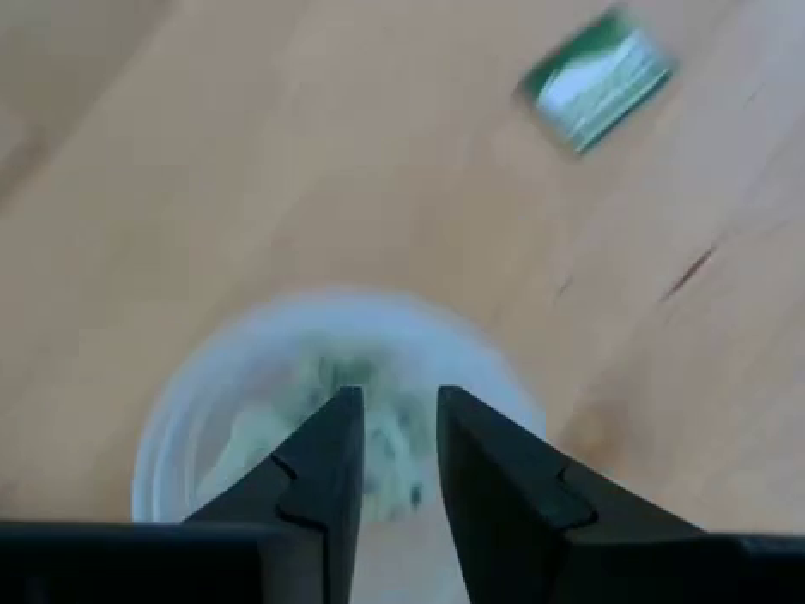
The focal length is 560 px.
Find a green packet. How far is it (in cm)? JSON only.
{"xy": [603, 74], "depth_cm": 23.0}
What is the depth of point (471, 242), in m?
0.23
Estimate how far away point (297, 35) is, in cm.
22.8
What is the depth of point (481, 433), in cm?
8.1
